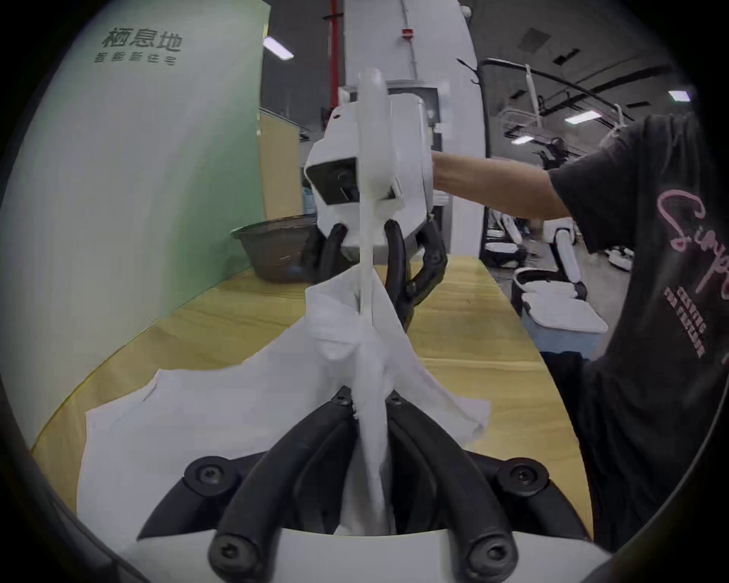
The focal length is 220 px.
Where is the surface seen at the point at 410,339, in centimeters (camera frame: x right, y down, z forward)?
(6.6, 6.9, 30.8)

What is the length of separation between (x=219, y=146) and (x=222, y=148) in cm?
1.7

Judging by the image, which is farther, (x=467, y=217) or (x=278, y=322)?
(x=467, y=217)

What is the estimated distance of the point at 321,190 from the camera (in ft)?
0.406

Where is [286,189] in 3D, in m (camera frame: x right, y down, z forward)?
(-0.386, -0.509, 0.947)

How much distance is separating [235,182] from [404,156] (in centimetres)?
73.8

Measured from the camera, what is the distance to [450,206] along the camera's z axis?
3.974 feet

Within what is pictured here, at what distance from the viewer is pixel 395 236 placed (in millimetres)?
126

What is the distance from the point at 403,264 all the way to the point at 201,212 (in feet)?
2.172

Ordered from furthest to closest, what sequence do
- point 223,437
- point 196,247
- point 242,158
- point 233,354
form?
1. point 242,158
2. point 196,247
3. point 233,354
4. point 223,437

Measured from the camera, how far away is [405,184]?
12.4cm

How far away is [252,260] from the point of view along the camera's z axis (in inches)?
21.03

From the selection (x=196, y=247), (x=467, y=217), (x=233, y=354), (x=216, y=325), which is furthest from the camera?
(x=467, y=217)

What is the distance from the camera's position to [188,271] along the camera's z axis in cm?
47.6

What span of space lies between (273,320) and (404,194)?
0.338 meters

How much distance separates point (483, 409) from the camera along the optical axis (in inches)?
7.22

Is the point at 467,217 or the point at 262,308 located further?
the point at 467,217

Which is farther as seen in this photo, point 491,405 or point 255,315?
point 255,315

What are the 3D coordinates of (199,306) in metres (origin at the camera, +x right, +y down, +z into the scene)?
(-0.421, 0.034, 0.449)

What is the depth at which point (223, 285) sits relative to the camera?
1.843ft

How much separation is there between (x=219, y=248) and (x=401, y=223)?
0.667 metres

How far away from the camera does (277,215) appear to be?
88.9 centimetres

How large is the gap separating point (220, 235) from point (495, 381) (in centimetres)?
77.1
